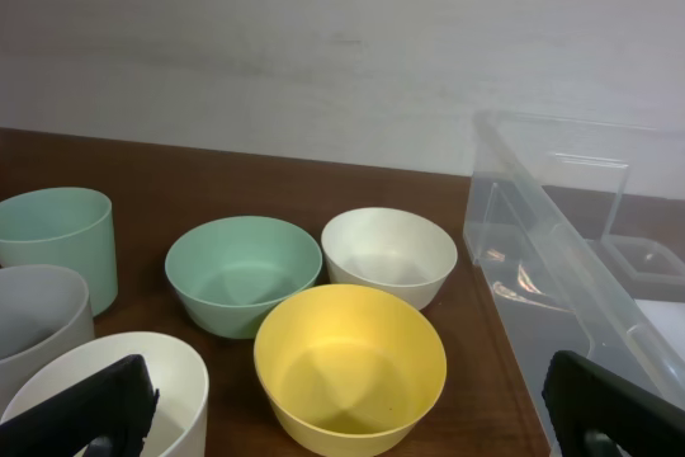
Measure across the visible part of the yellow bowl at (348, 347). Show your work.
Real span ≈ 11.4 cm
Edges: (284, 427), (408, 303)
Span in pixels = √((408 − 284)² + (427 − 303)²) = 175 px
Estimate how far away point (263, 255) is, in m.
0.38
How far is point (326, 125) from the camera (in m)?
0.59
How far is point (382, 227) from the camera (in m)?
0.41
